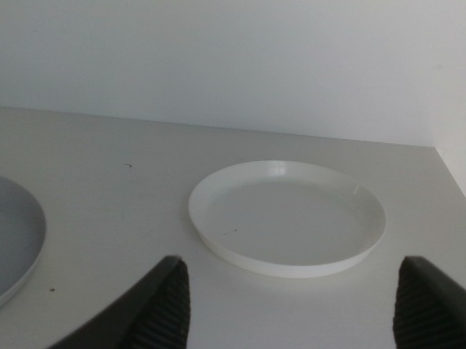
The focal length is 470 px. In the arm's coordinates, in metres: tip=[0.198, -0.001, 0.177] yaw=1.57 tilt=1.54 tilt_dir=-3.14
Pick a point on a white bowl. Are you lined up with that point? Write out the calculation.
White bowl: pixel (287, 216)
Going straight down, the gripper lands: below the image
Gap right in the image ~ 0.013 m
Gap up in the image ~ 0.310 m
Image right, in the arm's axes = (cos(yaw), sin(yaw)) = (cos(1.57), sin(1.57)) = (0.001, 1.000)
Image up, in the arm's axes = (-sin(yaw), cos(yaw)) = (-1.000, 0.001)
Move = gap right * image right + gap up * image up = 0.013 * (0.001, 1.000) + 0.310 * (-1.000, 0.001) = (-0.310, 0.013) m
New position = tip + move = (0.198, -0.001) + (-0.310, 0.013) = (-0.112, 0.012) m
Length of the move = sqrt((-0.310)**2 + 0.013**2) = 0.310 m
Lined up (within 0.02 m)? 0.310 >= 0.02, so no
